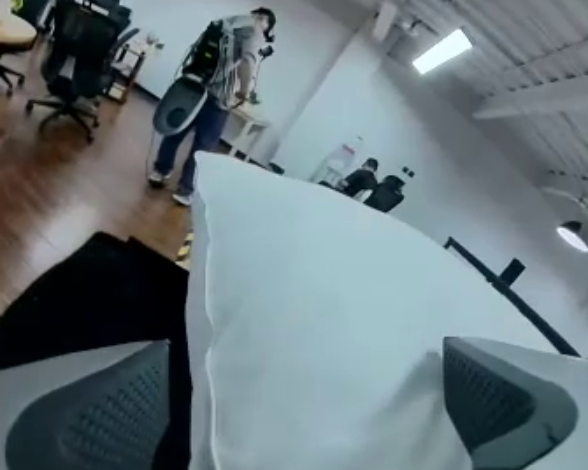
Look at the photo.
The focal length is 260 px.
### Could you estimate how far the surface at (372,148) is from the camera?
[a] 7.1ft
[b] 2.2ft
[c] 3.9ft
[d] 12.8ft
[d]

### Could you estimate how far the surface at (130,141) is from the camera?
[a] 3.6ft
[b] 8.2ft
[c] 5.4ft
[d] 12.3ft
[b]

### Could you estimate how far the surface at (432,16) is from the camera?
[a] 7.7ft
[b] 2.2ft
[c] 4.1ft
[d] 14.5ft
[a]

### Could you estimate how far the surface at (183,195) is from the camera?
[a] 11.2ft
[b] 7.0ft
[b]

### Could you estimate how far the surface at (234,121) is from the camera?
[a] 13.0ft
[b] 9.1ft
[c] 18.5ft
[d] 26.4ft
[a]

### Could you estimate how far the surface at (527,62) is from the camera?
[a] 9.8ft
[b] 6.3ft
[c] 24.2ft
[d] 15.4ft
[b]

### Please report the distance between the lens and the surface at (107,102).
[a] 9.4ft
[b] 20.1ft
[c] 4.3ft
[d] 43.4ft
[a]

